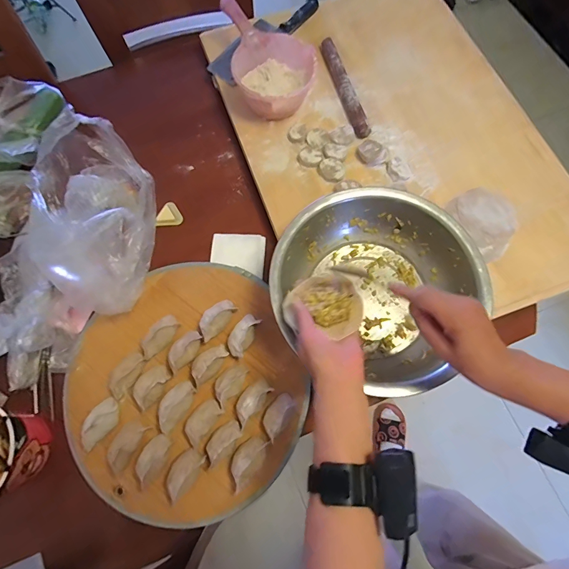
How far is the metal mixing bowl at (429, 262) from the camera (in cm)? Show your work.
Edges: (269, 291), (492, 291)
Real size: about 33.9 cm
Size in pixels = 492 - 269 = 223 px
Focal length: about 350 px
Depth = focal length * real size / size in pixels = 350 * 33.9 / 223 = 53.2 cm
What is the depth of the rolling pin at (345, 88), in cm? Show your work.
Edges: (323, 40), (366, 137)
Real size: about 21.3 cm
Size in pixels = sqrt((366 - 323)^2 + (137 - 40)^2) = 106 px
Depth = focal length * real size / size in pixels = 350 * 21.3 / 106 = 70.3 cm
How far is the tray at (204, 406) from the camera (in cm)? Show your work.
Edges: (186, 261), (186, 530)
Real size: about 42.4 cm
Size in pixels = 530 - 261 = 269 px
Depth = focal length * real size / size in pixels = 350 * 42.4 / 269 = 55.2 cm
